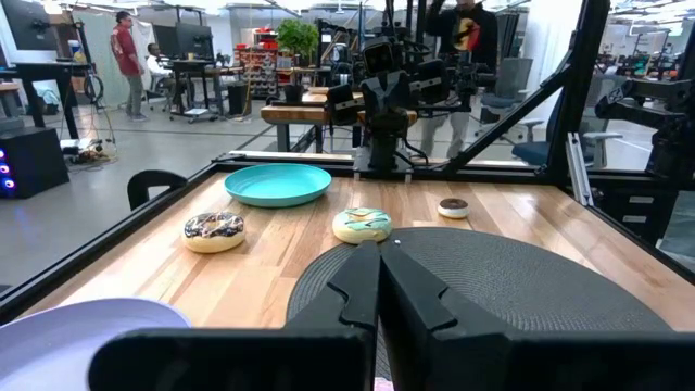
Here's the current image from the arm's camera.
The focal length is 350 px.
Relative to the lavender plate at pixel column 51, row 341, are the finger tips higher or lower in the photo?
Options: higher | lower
higher
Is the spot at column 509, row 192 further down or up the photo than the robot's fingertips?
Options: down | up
up
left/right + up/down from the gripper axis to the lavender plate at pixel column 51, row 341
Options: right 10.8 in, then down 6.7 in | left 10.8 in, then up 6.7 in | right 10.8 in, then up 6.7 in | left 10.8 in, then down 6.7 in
left 10.8 in, then down 6.7 in
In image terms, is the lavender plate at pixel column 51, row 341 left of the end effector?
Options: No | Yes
Yes
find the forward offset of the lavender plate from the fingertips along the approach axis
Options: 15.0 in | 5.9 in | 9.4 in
5.9 in
